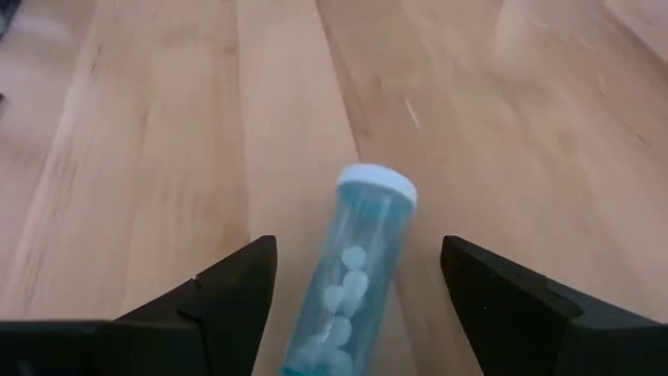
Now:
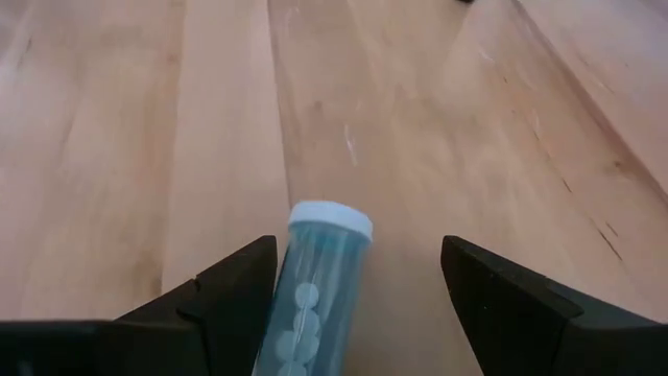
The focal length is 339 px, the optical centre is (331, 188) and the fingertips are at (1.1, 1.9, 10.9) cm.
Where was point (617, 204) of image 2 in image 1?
out of view
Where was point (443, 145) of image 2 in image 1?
[505, 110]
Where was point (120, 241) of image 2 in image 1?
[204, 224]
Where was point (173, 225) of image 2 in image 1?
[253, 204]
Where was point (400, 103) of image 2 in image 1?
[457, 73]
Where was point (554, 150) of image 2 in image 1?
[623, 107]
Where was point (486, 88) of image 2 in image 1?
[543, 52]
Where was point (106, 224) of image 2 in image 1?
[190, 209]
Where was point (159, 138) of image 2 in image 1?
[228, 124]
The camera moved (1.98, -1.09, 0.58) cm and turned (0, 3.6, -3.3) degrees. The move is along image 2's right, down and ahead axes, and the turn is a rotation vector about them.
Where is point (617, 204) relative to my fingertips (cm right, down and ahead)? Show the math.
In image 1: out of view, so can't triangulate
Depth by eye ≈ 12.2 cm
Right of the camera = (x - centre x) × depth / focal length = (617 - 331) × 12.2 / 339 = 10.3 cm
Down from the camera = (y - centre y) × depth / focal length = (204 - 188) × 12.2 / 339 = 0.6 cm
Offset = (right, down, depth) - fingertips = (10.3, 0.6, 12.2) - (1.1, 1.9, 10.9) = (9.2, -1.3, 1.3) cm
Between the fingers? no
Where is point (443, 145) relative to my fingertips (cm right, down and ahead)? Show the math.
In image 1: (505, 110)
Lens distortion: small
Corrected for the turn = (505, 110) rotated by (0, -3.6, 3.3) degrees = (483, 122)
Parallax in x = 483 - 443 = 40 px
Pixels from centre = 483 - 331 = 152 px
Depth = (focal length × move right - pixels from centre × move ahead) / parallax = (339 × 1.98 - 152 × 0.58) / 40 = (671.22 - 88.16) / 40 = 583.06 / 40 = 14.6 cm
Right of the camera = (x - centre x) × depth / focal length = (443 - 331) × 14.6 / 339 = 4.8 cm
Down from the camera = (y - centre y) × depth / focal length = (145 - 188) × 14.6 / 339 = -1.9 cm
Offset = (right, down, depth) - fingertips = (4.8, -1.9, 14.6) - (1.1, 1.9, 10.9) = (3.7, -3.8, 3.7) cm
Between the fingers? no
